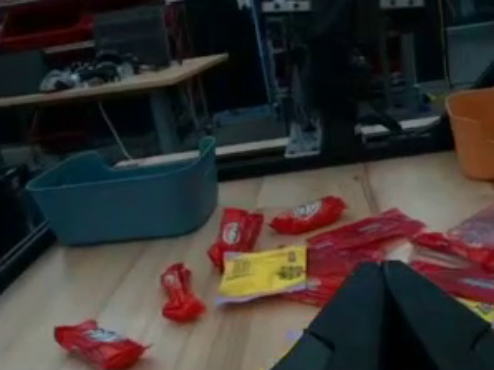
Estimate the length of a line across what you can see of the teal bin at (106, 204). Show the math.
True span ≈ 19.6 cm
Opposite edges: (39, 205), (217, 183)
Apparent span = sqrt((217 - 39)^2 + (205 - 183)^2) = 179 px
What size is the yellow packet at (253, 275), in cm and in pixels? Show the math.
True span ≈ 7.4 cm
Opposite edges: (221, 281), (305, 268)
Apparent span = sqrt((305 - 221)^2 + (281 - 268)^2) = 85 px
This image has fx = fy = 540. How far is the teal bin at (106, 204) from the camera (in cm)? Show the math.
Depth = focal length * true span / apparent span = 540 * 19.6 / 179 = 59.1 cm
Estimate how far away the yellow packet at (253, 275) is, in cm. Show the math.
Depth = focal length * true span / apparent span = 540 * 7.4 / 85 = 47.0 cm
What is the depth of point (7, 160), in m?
3.44
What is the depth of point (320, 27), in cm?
54.6
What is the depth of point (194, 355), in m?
0.40
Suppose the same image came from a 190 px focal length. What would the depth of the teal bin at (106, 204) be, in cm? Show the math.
Depth = focal length * true span / apparent span = 190 * 19.6 / 179 = 20.8 cm
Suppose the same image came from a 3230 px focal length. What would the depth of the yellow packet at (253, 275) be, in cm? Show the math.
Depth = focal length * true span / apparent span = 3230 * 7.4 / 85 = 281.2 cm
